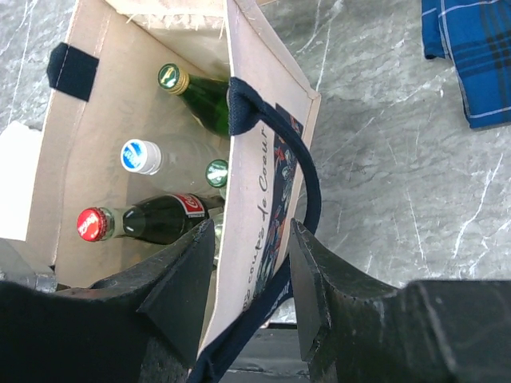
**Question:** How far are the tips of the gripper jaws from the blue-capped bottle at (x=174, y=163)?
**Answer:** 19 centimetres

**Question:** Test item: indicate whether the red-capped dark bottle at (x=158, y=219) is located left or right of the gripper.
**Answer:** left

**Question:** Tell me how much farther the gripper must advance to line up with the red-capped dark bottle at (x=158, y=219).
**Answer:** 9 centimetres

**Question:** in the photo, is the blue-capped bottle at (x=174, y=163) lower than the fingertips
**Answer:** no

